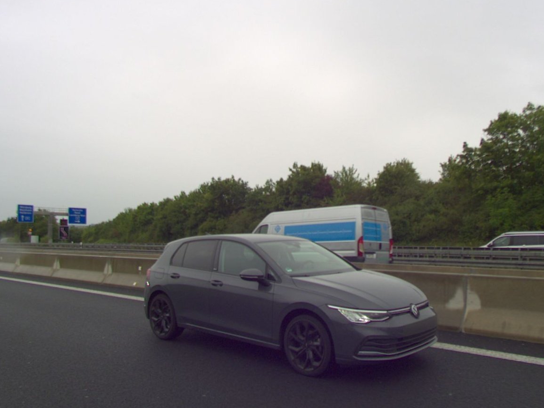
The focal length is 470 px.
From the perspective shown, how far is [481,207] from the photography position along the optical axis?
4576cm

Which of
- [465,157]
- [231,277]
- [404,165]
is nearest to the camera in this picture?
[231,277]

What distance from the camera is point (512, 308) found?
6319 mm

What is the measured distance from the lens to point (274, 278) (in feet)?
18.4

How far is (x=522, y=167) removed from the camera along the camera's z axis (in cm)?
4406

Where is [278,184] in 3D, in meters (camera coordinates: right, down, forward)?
(1.01, -2.82, 70.76)

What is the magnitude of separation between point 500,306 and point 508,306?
0.12m

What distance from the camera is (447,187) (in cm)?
5254

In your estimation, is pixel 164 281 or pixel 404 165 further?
pixel 404 165

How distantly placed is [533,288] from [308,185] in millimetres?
59920

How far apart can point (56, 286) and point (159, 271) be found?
904 centimetres

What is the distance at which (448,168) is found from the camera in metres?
58.7

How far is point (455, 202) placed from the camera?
49.0 m

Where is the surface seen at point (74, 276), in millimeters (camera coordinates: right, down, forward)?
(-6234, 2232, 15048)

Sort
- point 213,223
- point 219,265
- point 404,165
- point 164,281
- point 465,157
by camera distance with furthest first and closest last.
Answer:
point 213,223 > point 404,165 > point 465,157 > point 164,281 > point 219,265

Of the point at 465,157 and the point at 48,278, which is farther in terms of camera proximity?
the point at 465,157

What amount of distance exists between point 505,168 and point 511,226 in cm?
595

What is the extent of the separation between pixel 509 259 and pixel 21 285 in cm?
2137

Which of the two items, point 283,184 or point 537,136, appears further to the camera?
point 283,184

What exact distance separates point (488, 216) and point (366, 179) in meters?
22.8

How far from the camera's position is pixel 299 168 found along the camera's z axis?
69.1m

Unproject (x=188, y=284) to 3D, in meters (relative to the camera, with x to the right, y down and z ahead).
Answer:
(-1.06, 1.00, 6.02)

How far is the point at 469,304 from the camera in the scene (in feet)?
22.0
